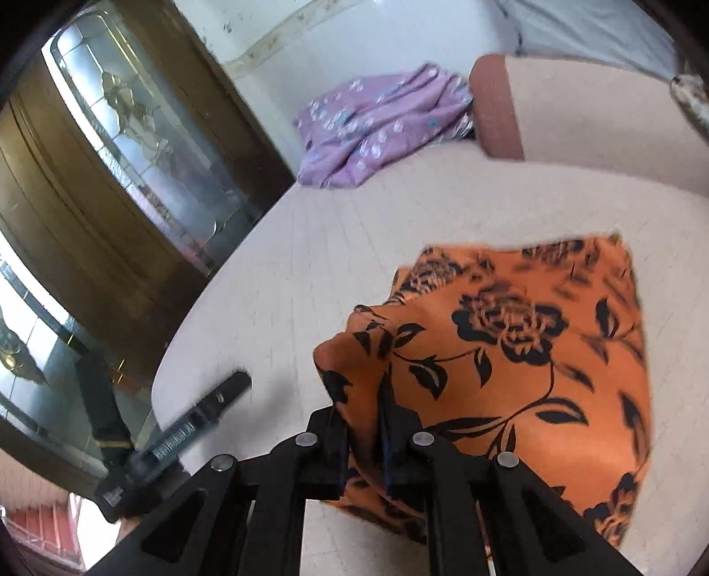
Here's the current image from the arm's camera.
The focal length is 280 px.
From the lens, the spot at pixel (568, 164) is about 36 centimeters away.
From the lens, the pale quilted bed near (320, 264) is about 43 centimeters away.
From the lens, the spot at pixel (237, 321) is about 43 centimeters away.
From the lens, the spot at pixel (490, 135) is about 44 centimeters away.
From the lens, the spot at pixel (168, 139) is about 74 centimeters away.
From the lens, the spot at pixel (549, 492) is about 4 centimeters away.
